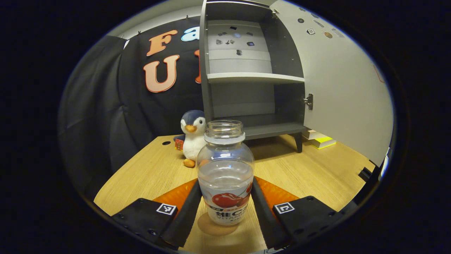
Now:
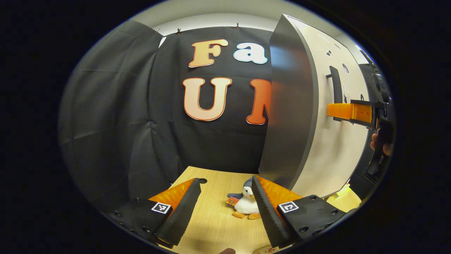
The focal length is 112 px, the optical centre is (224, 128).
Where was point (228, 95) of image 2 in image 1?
[178, 67]
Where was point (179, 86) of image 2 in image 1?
[141, 72]
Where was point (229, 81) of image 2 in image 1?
[177, 56]
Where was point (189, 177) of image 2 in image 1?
[155, 143]
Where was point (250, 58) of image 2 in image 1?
[195, 37]
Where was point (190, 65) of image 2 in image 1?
[147, 54]
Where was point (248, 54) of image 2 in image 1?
[193, 35]
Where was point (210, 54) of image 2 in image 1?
[162, 43]
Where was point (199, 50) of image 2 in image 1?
[154, 42]
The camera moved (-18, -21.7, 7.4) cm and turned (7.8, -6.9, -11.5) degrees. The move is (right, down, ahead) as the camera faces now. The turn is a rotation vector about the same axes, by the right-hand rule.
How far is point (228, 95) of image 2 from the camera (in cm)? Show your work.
In image 1: (178, 67)
Lens distortion: too large to triangulate
Depth by eye ≈ 66.7 cm
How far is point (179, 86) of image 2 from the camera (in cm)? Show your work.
In image 1: (141, 72)
Lens distortion: too large to triangulate
Depth by eye ≈ 68.9 cm
